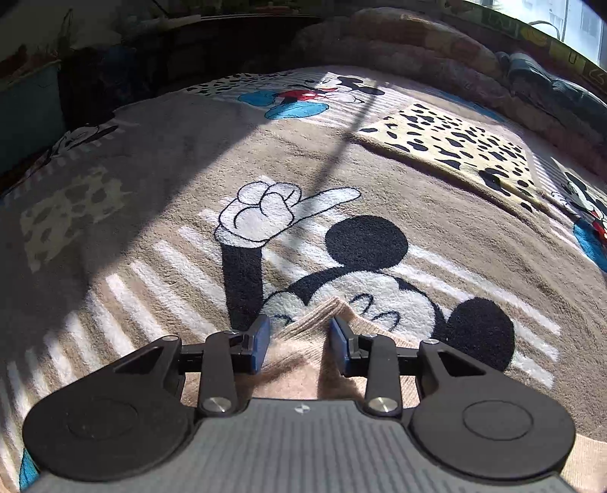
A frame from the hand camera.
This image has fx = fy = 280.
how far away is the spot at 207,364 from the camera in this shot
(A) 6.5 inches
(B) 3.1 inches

(B) 3.1 inches

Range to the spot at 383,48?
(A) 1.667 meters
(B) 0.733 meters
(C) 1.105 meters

(B) 0.733 meters

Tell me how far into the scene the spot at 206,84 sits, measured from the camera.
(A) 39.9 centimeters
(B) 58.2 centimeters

(B) 58.2 centimeters

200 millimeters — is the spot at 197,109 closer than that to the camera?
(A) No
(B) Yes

(A) No

